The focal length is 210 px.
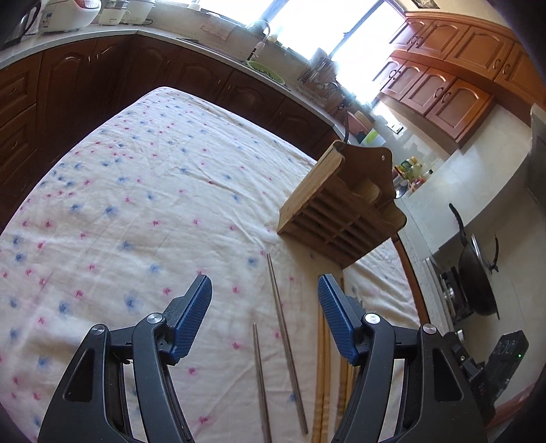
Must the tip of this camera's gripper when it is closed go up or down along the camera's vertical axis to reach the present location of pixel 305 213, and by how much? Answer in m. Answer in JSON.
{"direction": "up", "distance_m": 0.048}

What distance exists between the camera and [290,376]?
172 mm

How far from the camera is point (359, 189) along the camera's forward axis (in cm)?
28.4

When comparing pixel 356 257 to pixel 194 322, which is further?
pixel 356 257

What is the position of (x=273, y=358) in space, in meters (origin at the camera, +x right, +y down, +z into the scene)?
(0.011, 0.133, 0.177)

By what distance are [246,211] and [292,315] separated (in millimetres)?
150

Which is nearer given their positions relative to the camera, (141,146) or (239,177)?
(141,146)

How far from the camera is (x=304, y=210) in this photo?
269 millimetres

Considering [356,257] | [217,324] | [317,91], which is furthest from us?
[317,91]

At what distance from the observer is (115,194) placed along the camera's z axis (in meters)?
0.187

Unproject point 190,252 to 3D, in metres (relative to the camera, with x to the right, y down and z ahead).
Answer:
(-0.073, 0.029, 0.203)

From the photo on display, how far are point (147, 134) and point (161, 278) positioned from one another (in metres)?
0.232

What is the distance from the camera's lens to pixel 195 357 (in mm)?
142

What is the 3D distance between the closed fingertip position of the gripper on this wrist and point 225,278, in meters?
0.089

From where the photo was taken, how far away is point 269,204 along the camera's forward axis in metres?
0.331

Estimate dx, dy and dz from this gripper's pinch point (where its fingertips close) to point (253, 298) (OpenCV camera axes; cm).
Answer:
(-0.9, 4.4, 8.1)

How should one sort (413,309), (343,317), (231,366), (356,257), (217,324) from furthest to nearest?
(413,309) → (356,257) → (217,324) → (231,366) → (343,317)

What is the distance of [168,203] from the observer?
0.730ft

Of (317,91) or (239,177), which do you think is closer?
(239,177)

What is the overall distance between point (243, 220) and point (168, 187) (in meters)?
0.105

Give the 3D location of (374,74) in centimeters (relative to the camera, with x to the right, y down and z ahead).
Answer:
(99.8, -133.5, 133.5)

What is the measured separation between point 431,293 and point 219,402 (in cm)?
58.4

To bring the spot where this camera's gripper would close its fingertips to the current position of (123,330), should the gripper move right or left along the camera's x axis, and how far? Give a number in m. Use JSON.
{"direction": "left", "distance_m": 0.060}

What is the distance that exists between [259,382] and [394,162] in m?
1.628

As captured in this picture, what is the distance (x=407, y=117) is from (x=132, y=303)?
1.885 meters

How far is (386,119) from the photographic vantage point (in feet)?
4.951

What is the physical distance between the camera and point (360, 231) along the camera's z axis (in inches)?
10.96
